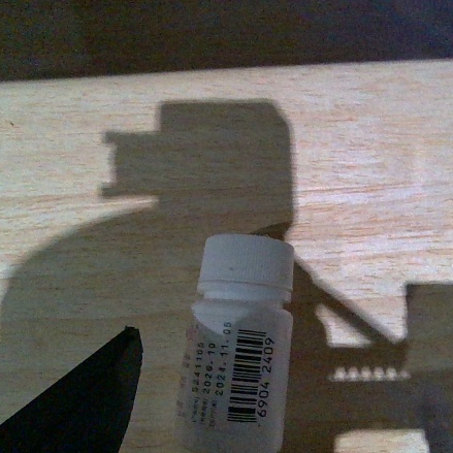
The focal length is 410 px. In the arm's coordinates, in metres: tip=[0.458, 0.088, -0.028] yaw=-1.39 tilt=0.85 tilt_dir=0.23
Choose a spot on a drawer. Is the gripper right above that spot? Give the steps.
Drawer: at (439, 184)
Spot straight below the gripper: (301, 352)
Offset right in the picture ≈ 0.046 m
Offset up in the picture ≈ 0.055 m
Picture right, in the arm's axes = (cos(yaw), sin(yaw)) = (cos(-1.39), sin(-1.39)) = (0.180, -0.984)
Picture up, in the arm's axes = (-sin(yaw), cos(yaw)) = (0.984, 0.180)
Move = offset right · picture right + offset up · picture up = 0.046 · (0.180, -0.984) + 0.055 · (0.984, 0.180) = (0.062, -0.035) m
New position = tip + move = (0.458, 0.088) + (0.062, -0.035) = (0.520, 0.053) m
Length of the move = √(0.062² + (-0.035)²) = 0.071 m
Lined up (within 0.02 m)? 0.071 ≥ 0.02, so no
